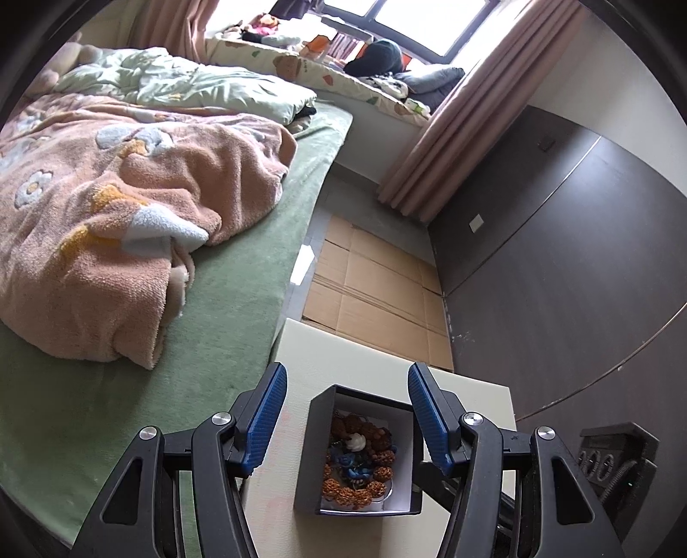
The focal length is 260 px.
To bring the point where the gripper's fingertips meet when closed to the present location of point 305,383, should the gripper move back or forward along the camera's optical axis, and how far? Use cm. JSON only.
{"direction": "forward", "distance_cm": 14.2}

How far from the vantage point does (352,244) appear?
125.6 centimetres

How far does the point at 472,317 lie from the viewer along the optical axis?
1075mm

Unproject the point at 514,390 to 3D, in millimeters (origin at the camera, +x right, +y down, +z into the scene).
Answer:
(576, 315, 730)

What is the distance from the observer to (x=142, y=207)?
0.182m

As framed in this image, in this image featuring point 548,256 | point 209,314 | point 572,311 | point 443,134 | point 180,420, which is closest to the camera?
point 180,420

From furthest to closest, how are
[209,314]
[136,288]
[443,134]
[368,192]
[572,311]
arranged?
[368,192] > [443,134] > [572,311] > [209,314] > [136,288]

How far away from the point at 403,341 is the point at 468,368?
0.303m

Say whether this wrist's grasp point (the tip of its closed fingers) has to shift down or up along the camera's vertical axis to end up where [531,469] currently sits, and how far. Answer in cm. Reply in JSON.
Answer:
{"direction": "down", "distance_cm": 2.0}

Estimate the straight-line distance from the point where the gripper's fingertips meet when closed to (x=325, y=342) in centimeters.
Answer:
18.8

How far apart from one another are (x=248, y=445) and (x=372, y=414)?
0.213 m

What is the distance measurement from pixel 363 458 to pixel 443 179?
5.306 feet

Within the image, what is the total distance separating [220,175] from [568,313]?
38.43 inches

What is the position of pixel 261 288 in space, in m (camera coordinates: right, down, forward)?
(-0.104, -0.012, 0.319)

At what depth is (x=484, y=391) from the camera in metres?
0.396

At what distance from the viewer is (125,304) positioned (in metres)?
0.156

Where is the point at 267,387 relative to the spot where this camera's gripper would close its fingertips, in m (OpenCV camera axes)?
(-0.030, 0.000, -0.034)

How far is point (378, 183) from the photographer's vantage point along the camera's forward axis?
1.629m

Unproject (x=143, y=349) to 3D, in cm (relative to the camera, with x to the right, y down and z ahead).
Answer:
(-17.4, 4.4, 17.6)

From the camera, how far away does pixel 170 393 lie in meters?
0.195

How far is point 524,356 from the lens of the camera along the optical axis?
749 mm

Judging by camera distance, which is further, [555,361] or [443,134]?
[443,134]

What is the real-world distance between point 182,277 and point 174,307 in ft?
0.098

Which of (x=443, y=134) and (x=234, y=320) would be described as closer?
(x=234, y=320)

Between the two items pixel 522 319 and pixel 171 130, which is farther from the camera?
pixel 522 319

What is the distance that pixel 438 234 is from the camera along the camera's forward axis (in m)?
1.623

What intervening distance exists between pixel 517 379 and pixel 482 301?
416 mm
